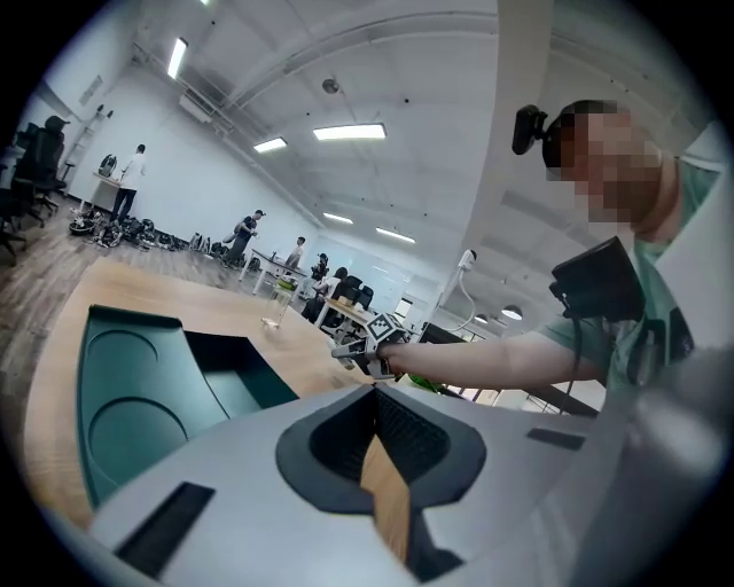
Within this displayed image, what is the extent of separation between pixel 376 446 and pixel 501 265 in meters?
5.401

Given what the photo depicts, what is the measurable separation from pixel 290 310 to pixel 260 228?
551.9 cm

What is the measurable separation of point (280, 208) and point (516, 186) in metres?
6.314

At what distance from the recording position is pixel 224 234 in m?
3.895

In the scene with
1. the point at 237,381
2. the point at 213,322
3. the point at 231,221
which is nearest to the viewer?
the point at 237,381

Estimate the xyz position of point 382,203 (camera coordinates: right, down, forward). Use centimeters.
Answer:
(35.2, -274.2, 471.3)

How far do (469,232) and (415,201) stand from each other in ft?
8.977

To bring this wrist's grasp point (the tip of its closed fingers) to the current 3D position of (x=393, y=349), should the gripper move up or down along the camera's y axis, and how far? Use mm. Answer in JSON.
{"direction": "down", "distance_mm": 73}

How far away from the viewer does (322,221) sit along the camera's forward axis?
6080mm

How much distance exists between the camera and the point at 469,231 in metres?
1.741

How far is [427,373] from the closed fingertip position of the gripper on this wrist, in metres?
0.306

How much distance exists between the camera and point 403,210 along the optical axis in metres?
4.570

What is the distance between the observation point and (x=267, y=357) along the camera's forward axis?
0.377 meters

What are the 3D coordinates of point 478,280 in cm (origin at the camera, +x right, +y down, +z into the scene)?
(382.8, -59.5, 555.8)

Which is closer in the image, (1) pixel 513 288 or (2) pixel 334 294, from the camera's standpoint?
(2) pixel 334 294

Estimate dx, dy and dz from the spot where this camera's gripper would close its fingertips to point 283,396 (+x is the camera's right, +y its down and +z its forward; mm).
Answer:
(-146, 106, 130)

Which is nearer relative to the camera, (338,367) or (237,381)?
(237,381)

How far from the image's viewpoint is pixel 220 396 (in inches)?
7.98

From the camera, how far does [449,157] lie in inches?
91.84

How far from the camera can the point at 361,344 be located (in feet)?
1.469

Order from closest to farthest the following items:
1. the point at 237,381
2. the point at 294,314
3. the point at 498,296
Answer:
1. the point at 237,381
2. the point at 294,314
3. the point at 498,296

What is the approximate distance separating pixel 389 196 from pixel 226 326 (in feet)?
15.883

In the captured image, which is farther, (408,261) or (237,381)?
(408,261)

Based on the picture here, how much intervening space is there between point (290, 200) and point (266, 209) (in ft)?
3.097

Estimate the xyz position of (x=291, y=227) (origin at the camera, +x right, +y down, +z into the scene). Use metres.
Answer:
(-2.843, -2.524, 5.740)

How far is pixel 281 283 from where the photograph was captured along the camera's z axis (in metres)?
0.542

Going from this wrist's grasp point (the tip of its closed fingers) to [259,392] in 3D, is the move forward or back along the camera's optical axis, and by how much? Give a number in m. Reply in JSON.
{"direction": "forward", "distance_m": 0.145}
